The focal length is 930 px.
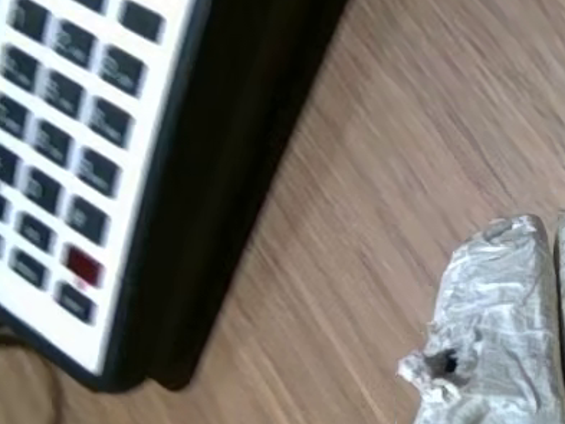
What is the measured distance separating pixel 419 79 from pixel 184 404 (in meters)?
0.14

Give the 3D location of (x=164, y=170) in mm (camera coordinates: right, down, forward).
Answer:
(-31, -11, 269)

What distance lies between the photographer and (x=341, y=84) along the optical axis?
0.28 meters

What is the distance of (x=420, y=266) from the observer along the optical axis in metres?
0.26

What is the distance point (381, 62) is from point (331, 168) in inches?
1.38

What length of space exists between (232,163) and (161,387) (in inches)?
3.60

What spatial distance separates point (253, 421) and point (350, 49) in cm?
12.2

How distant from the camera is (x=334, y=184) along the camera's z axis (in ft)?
0.93

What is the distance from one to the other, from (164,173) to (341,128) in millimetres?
53

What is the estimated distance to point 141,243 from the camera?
277 mm

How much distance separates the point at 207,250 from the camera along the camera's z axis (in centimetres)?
29.6

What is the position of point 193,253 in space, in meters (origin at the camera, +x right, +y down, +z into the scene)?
(-0.026, 0.013, 0.290)

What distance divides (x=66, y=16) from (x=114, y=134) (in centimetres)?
3.7

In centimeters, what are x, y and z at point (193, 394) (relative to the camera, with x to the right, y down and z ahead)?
(-2.9, 6.2, 32.0)

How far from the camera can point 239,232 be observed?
0.30 metres

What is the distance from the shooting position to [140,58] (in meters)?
0.27

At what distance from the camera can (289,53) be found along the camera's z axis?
282 millimetres

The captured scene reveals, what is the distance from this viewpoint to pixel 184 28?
0.845ft
